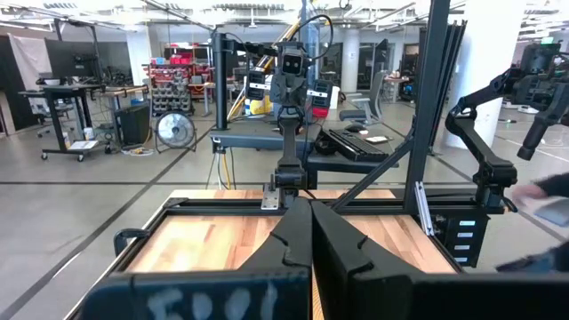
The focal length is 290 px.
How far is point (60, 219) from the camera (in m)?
2.139
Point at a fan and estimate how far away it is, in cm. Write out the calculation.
Location: (174, 124)
Edges: (156, 129), (195, 129)
Span in pixels = 195 - 156 = 39 px
Actual span ≈ 34.4 cm
Distance = focal length * actual span / span in pixels = 290 * 34.4 / 39 = 255.8 cm
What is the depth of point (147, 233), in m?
0.700
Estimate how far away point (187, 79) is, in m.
3.061
